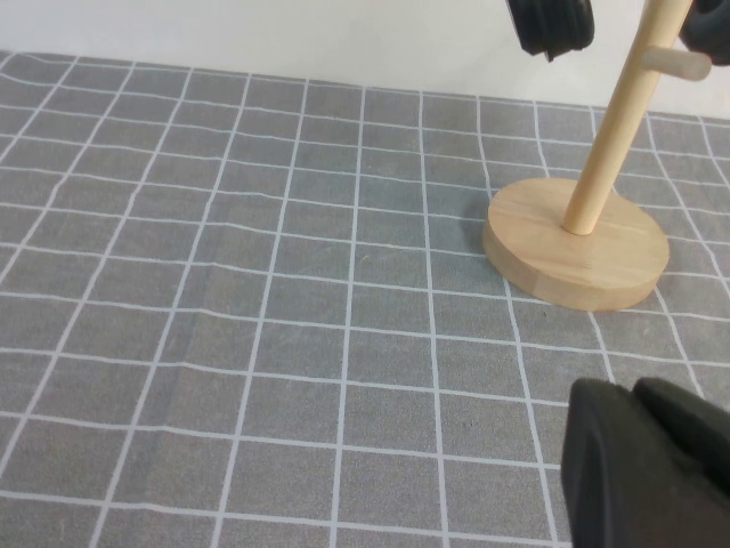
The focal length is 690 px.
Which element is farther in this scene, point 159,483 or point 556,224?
point 556,224

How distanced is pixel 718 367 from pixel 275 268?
0.27 metres

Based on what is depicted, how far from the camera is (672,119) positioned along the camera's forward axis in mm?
625

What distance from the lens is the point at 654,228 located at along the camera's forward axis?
46.8cm

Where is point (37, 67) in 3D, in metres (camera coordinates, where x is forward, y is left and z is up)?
(0.584, 0.268, 0.180)

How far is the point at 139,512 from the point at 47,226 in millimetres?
216

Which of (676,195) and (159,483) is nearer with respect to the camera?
(159,483)

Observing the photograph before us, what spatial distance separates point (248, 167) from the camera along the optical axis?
513 mm

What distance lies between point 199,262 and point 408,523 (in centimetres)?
20.9

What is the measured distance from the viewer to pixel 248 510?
0.32m

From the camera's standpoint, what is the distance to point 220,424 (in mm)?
351

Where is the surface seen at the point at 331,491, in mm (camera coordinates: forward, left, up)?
(330, 13, -99)

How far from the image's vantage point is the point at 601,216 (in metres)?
0.47

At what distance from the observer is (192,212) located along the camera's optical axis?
46.9 cm

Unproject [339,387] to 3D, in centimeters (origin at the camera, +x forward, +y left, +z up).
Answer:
(37.4, 1.0, -5.7)

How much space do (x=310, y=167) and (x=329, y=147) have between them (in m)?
0.03

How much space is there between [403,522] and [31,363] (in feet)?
0.69

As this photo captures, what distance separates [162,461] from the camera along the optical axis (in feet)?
1.09

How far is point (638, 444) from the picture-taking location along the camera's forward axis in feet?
0.29

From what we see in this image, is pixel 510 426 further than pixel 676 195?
No

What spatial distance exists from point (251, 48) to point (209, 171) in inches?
5.82
